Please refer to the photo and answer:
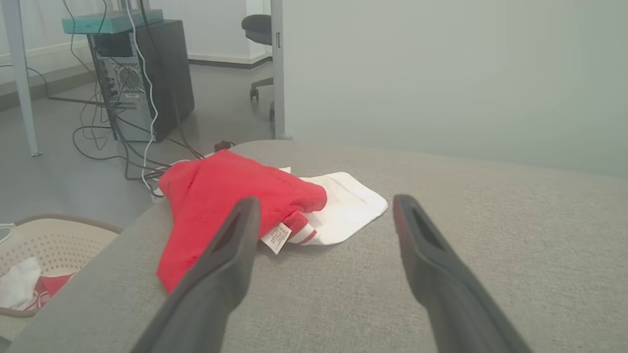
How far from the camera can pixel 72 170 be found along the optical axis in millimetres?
1347

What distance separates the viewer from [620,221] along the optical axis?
35.9 cm

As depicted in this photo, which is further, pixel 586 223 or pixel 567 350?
pixel 586 223

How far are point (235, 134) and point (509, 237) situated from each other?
152.2 centimetres

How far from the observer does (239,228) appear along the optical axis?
9.1cm

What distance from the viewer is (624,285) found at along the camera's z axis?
27.5cm

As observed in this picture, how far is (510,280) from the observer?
28.7 centimetres

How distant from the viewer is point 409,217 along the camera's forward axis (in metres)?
0.09

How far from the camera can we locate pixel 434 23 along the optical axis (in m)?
0.73

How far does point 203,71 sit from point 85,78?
868 millimetres

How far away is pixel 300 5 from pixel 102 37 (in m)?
0.96

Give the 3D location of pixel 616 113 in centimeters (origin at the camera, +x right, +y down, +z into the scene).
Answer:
(67.7, -14.1, 69.9)

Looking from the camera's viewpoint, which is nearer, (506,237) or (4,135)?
(506,237)

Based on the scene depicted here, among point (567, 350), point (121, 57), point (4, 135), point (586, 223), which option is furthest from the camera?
point (4, 135)

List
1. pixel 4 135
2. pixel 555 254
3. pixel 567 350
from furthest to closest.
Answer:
pixel 4 135 > pixel 555 254 > pixel 567 350

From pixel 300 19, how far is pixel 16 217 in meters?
1.07

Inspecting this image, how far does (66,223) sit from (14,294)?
6.69 inches

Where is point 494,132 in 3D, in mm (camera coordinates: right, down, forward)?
(444, -108, 799)

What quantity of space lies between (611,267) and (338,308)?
265 mm

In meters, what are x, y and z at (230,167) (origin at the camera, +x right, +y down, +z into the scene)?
(-0.094, -0.009, 0.386)

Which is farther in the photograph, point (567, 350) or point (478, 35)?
point (478, 35)

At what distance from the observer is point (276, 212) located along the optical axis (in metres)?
0.32

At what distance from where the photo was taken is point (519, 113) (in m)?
0.76
